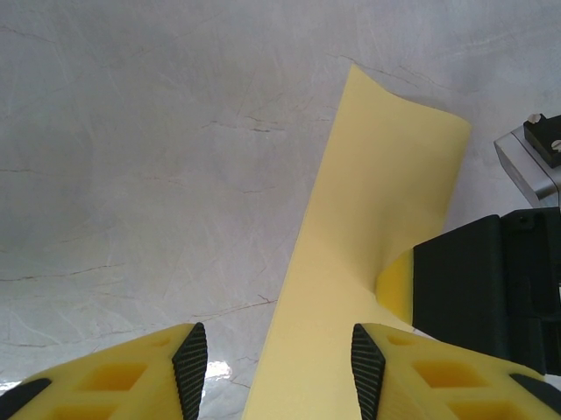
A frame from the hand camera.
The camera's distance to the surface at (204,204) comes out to 6 inches.
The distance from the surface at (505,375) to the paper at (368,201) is 5 inches.
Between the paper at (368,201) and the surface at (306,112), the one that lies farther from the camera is the paper at (368,201).
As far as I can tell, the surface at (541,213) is 5 inches from the camera.
